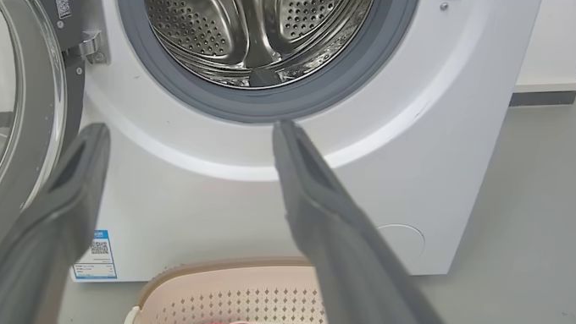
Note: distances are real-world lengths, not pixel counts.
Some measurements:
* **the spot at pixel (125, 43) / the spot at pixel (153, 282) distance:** 299 millimetres
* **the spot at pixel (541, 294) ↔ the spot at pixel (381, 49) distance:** 514 millimetres
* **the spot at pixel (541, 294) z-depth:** 771 millimetres
